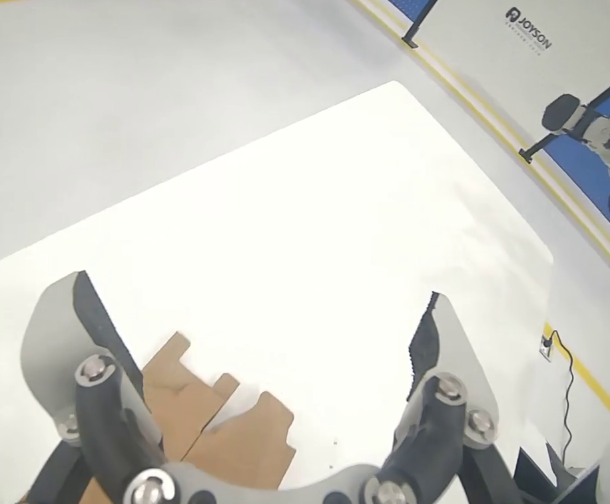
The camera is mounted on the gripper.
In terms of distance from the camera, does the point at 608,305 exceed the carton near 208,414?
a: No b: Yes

b

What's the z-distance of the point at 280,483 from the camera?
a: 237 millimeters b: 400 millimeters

a

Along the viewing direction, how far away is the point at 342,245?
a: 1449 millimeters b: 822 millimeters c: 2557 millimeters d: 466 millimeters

d

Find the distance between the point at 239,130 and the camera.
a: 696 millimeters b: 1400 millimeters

b

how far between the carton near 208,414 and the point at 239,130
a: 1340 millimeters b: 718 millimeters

a

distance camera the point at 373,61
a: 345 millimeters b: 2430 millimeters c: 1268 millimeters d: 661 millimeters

b

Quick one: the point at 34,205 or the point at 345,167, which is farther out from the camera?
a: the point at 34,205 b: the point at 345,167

a

